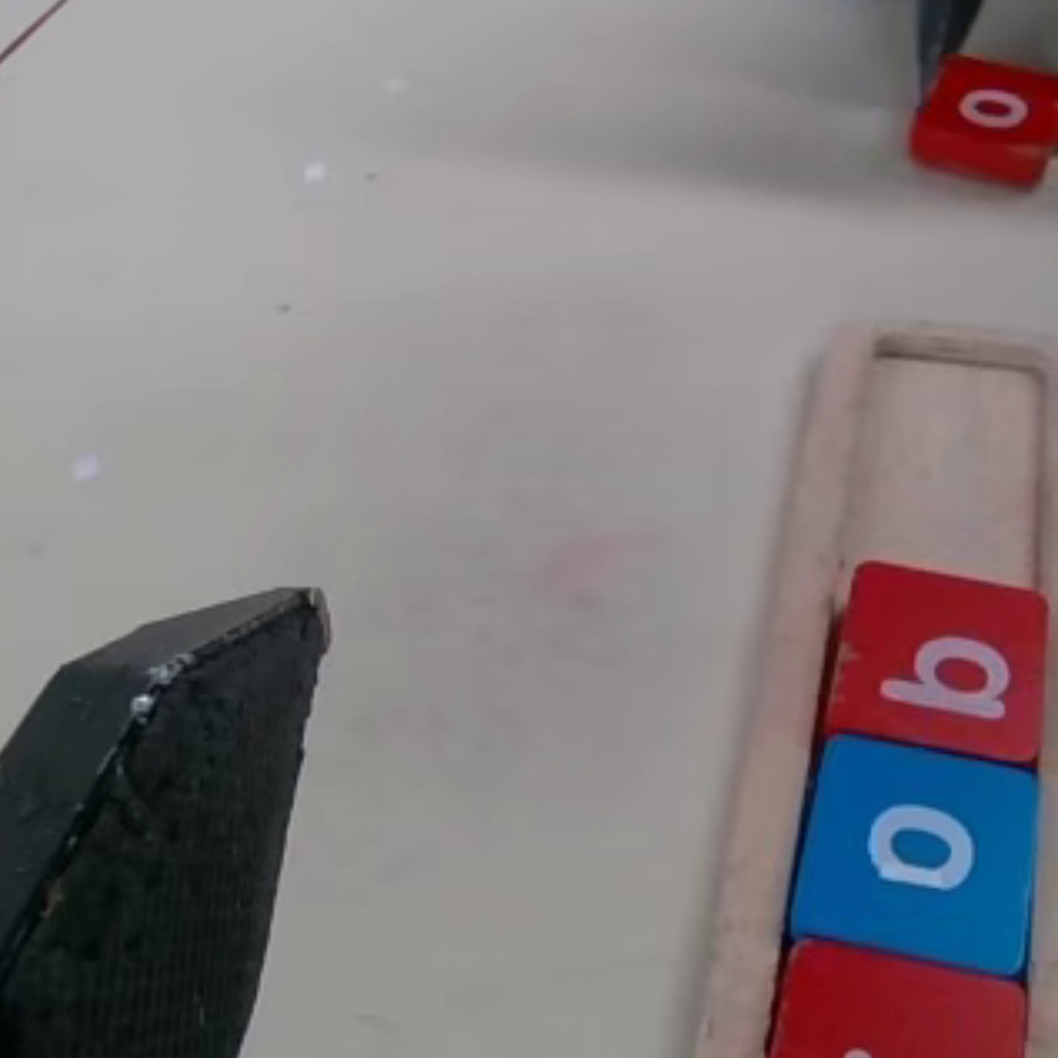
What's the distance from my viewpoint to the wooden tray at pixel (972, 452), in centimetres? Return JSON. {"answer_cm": 22.9}
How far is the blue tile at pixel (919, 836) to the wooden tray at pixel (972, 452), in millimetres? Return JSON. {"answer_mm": 76}
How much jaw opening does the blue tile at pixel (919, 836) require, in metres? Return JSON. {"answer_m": 0.030}
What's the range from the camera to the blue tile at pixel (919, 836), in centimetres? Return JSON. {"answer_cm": 18.1}
